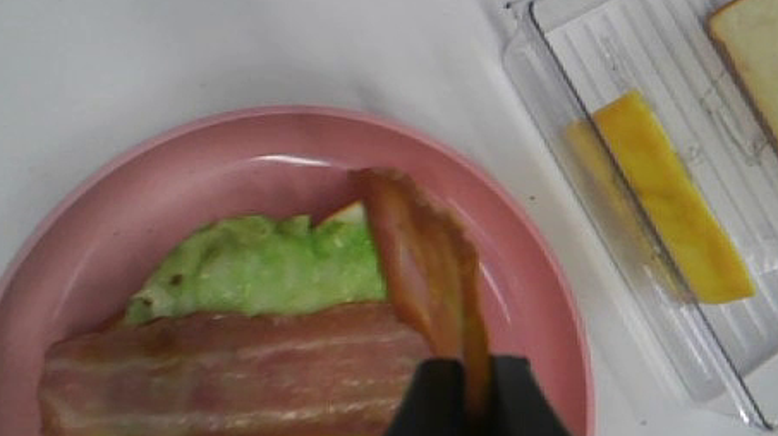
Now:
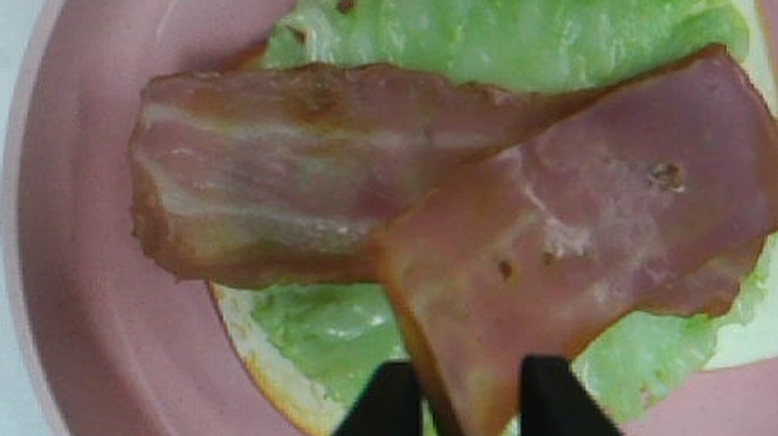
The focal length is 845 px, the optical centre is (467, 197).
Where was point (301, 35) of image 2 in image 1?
[148, 302]
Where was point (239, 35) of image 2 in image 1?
[107, 308]
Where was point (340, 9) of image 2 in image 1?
[173, 283]
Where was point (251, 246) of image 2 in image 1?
out of view
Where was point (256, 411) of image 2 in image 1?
out of view
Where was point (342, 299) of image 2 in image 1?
out of view
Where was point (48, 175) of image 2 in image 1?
out of view
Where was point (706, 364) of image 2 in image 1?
out of view
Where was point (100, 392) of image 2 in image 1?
out of view
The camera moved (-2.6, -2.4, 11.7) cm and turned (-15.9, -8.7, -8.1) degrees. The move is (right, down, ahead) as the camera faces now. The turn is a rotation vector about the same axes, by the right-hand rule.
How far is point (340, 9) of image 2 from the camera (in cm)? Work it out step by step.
Same point in image 1: (173, 283)
Lens distortion: small
Without the rotation = (173, 283) rotated by (15.9, 8.7, 8.1) degrees = (315, 16)
Shift in x = 315 - 340 = -25 px
Pixels from centre = 315 - 467 = -152 px
Depth = (focal length · move right - pixels from centre · move ahead) / shift = (845 · (-2.6) - (-152) · 11.7) / (-25) = (-2197 - (-1778.4)) / (-25) = -418.6 / (-25) = 16.7 cm
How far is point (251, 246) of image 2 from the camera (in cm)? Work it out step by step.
Same point in image 1: out of view, so can't triangulate
Depth ≈ 16.7 cm
